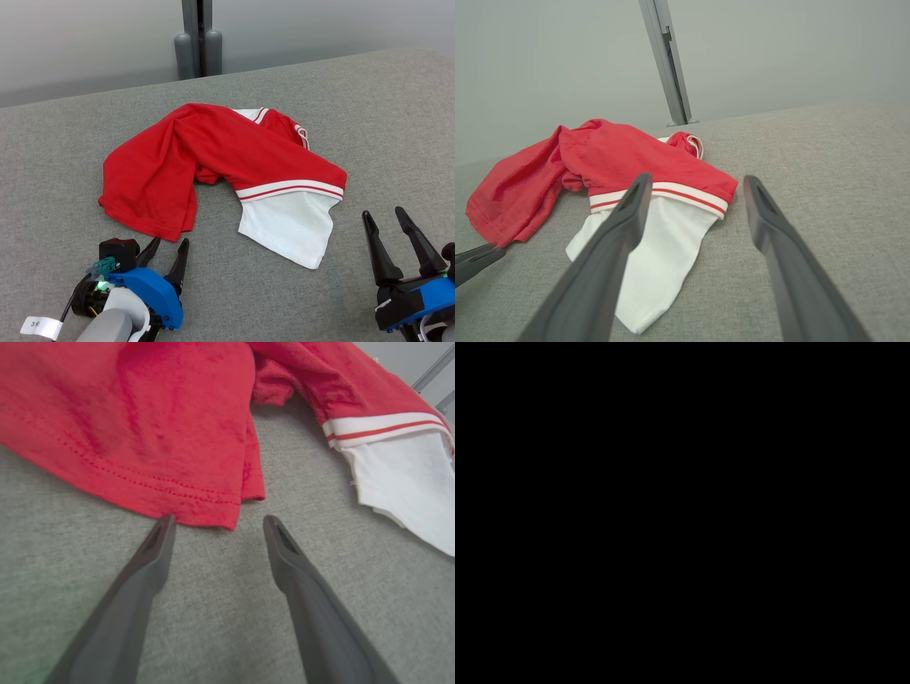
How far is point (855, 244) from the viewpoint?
175mm

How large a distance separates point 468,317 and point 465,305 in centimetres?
1.6

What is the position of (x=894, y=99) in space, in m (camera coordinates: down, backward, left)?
(-0.205, -0.600, -0.603)

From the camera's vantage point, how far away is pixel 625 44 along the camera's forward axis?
0.631 meters

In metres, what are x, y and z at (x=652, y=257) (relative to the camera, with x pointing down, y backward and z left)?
(0.073, -0.202, 0.026)

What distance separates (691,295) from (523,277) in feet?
0.534

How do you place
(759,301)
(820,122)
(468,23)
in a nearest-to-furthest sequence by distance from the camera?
(759,301)
(820,122)
(468,23)

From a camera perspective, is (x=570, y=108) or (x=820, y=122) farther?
(x=570, y=108)

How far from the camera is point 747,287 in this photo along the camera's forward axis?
0.562 ft

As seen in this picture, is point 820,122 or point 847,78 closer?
point 820,122

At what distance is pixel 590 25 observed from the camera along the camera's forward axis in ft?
2.016

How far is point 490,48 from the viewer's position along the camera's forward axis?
0.687m

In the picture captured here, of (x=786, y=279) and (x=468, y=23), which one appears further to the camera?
(x=468, y=23)

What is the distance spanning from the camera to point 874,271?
15.7 centimetres

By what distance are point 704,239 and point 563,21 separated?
69.4 cm

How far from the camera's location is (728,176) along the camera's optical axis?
226 mm

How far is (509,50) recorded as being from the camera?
684mm

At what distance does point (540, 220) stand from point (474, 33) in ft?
2.409

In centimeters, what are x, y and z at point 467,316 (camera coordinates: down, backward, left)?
(12.9, -20.9, 19.1)

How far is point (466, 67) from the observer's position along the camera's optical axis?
73.3 cm

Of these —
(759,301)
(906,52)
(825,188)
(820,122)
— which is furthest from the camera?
(906,52)

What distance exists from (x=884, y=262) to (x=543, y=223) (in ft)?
1.095
